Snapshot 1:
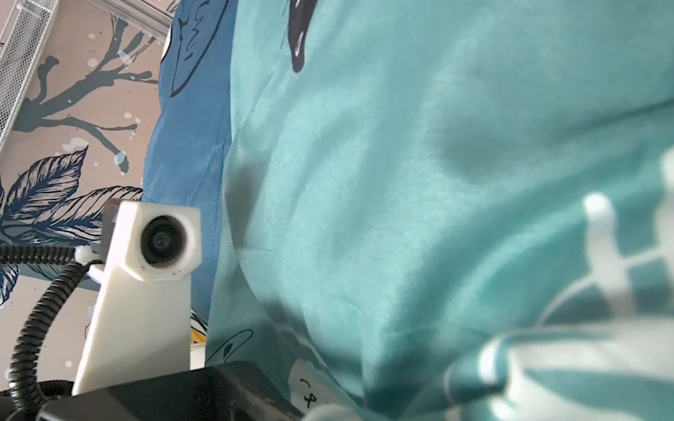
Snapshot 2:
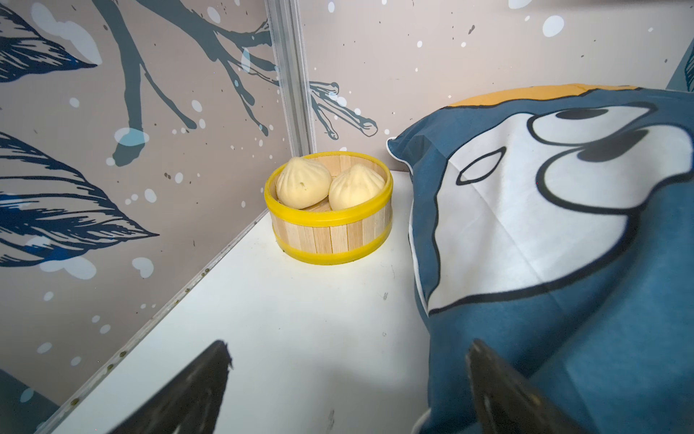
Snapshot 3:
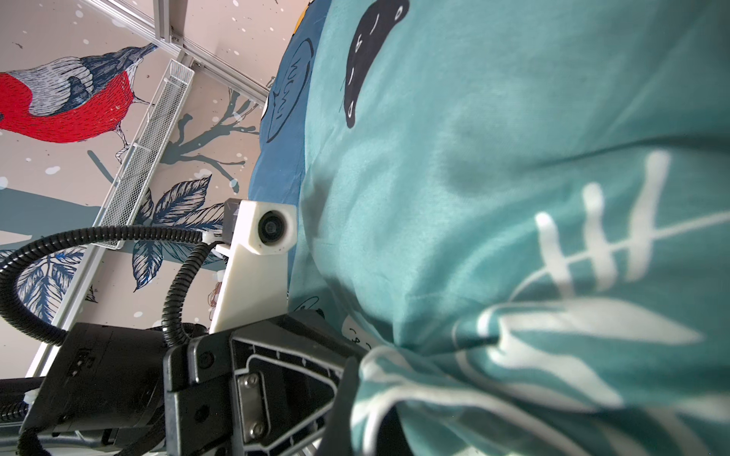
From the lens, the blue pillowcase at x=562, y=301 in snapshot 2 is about 0.100 m away.
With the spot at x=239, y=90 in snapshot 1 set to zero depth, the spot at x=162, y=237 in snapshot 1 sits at -0.090 m.
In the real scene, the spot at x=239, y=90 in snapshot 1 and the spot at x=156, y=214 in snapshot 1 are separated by 0.121 m, point to point.
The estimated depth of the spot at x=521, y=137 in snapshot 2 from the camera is 0.172 m.
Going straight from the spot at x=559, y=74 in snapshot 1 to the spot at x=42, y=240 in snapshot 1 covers 0.828 m.
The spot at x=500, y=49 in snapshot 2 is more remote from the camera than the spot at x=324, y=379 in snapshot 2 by 0.167 m.
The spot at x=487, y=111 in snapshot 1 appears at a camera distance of 0.082 m.
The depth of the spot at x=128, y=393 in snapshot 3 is 0.149 m.
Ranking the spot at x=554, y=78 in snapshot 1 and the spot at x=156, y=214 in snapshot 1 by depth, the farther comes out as the spot at x=156, y=214 in snapshot 1.
